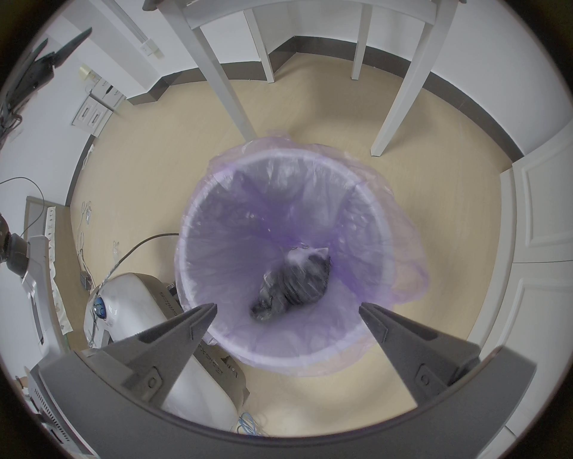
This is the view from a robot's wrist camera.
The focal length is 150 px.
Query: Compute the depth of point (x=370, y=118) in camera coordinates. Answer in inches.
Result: 15.2 in
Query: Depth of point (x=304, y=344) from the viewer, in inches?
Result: 5.2 in
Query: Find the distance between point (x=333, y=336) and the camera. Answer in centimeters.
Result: 12.6 cm
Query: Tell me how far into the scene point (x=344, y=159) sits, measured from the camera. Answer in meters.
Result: 0.144 m
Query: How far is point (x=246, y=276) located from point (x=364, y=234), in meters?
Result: 0.172 m
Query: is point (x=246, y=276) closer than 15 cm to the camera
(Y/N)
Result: N
